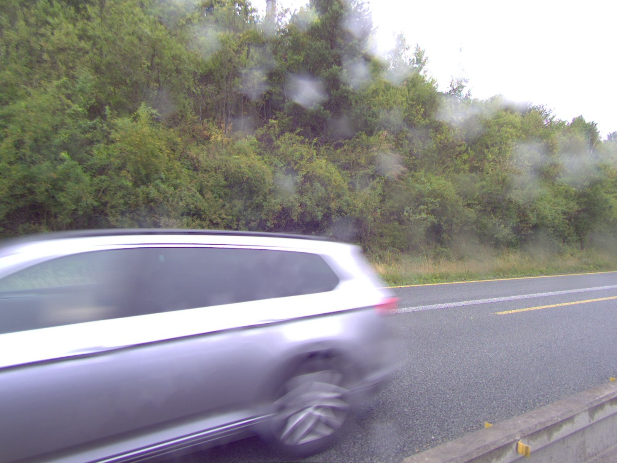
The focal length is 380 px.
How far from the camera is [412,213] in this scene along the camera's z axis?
17.1 meters

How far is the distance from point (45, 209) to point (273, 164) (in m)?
8.42

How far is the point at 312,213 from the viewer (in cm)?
1484

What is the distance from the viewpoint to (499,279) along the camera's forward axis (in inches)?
506

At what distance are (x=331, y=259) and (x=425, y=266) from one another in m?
0.99

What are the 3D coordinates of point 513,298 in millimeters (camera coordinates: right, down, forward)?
(4893, 1527, 9157)

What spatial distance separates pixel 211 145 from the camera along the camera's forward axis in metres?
15.4

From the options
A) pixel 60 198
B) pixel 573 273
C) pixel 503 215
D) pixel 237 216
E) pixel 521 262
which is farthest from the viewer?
pixel 503 215

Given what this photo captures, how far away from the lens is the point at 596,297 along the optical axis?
30.8ft

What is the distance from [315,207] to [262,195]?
212 cm

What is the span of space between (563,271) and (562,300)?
29.7ft

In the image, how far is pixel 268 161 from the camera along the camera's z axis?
17.4 meters

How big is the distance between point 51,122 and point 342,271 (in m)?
11.1

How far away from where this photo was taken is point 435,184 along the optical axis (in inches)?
714

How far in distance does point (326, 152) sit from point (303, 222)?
461 cm

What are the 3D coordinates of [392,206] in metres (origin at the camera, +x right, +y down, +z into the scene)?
(3.88, -1.12, 17.63)

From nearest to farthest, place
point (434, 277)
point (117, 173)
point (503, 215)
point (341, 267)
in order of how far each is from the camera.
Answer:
point (341, 267)
point (434, 277)
point (117, 173)
point (503, 215)

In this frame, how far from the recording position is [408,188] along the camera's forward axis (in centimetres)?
1725

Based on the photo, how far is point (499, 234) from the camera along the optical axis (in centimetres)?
2075

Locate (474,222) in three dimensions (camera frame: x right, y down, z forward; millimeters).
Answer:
(8874, -449, 20548)

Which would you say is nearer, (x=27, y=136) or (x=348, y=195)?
(x=27, y=136)

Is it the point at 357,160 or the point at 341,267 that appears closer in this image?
the point at 341,267

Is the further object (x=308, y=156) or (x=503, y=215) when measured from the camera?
(x=503, y=215)
